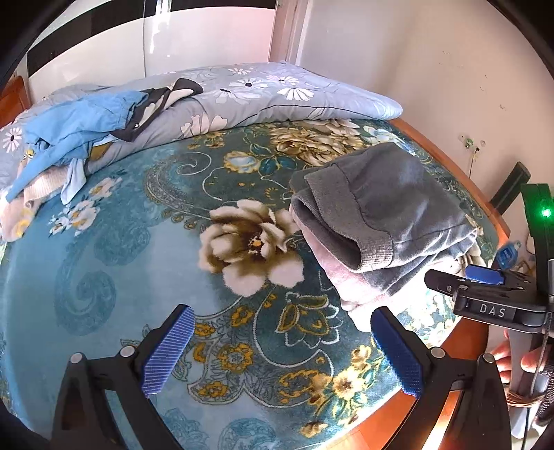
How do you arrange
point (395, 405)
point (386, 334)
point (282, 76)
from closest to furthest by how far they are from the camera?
1. point (386, 334)
2. point (395, 405)
3. point (282, 76)

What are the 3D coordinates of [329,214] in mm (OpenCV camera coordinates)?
(47, -29, 199)

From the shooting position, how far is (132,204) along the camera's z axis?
0.322 m

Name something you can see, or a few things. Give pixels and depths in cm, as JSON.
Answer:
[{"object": "teal floral blanket", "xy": [114, 249], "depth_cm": 27.0}, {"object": "grey-blue daisy-print quilt", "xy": [277, 90], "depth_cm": 54.5}]

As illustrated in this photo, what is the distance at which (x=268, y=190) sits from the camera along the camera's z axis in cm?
36.5

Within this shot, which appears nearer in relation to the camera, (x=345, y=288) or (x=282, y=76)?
(x=345, y=288)

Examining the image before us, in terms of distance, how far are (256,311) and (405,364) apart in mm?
199

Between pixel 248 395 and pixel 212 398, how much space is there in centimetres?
4.2

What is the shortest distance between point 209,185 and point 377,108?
67.9cm

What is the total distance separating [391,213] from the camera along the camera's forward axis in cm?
19.5

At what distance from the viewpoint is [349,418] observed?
7.39 inches

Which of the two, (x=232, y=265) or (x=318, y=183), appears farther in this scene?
(x=232, y=265)

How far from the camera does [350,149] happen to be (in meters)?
0.492

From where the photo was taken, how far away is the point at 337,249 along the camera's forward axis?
7.57 inches

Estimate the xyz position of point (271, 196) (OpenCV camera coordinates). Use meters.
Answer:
(-0.015, -0.083, 0.357)

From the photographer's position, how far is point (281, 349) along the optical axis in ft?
0.741

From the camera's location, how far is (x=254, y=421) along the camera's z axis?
0.176m

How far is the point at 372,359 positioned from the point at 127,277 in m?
0.351
